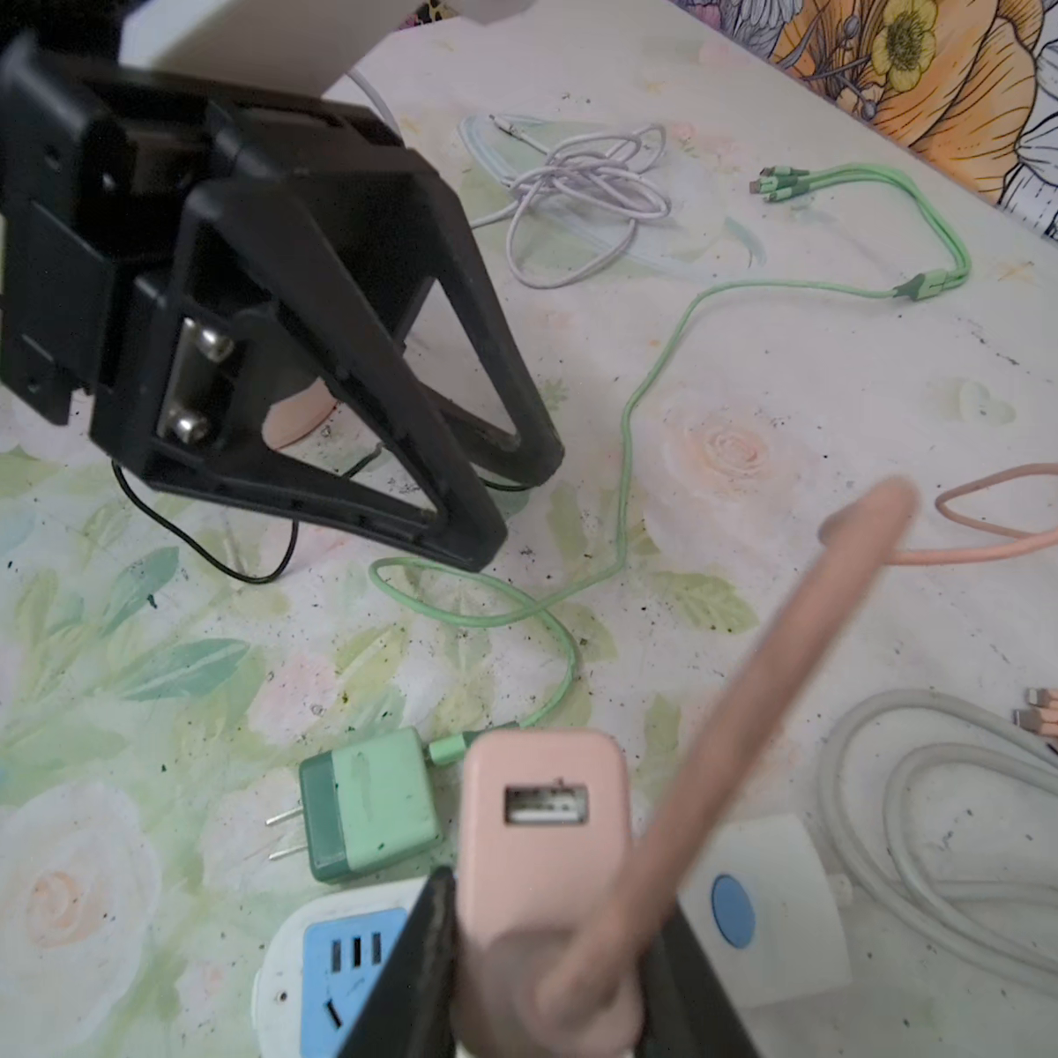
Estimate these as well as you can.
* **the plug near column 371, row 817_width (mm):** 46
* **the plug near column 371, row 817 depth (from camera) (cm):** 21.3
